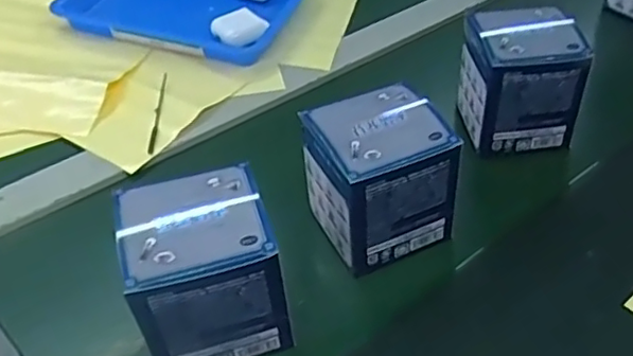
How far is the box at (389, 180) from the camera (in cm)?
44.2
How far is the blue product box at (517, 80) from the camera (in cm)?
52.3
